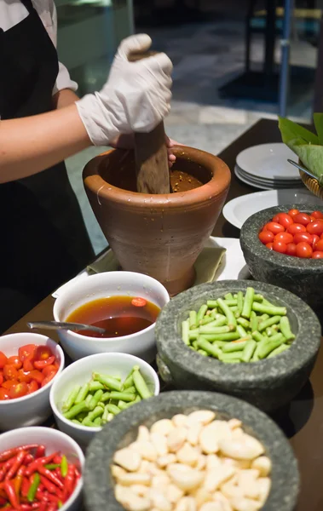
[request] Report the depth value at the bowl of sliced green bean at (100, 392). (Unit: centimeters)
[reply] 97.5 cm.
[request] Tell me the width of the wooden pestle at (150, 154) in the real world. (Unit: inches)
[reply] 1.6 in.
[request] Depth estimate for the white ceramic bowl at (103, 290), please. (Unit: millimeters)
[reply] 1128 mm.
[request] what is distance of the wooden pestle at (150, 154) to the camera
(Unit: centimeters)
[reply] 114.8 cm.
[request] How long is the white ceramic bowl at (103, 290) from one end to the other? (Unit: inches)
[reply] 5.7 in.
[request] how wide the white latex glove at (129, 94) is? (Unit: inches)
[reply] 3.5 in.
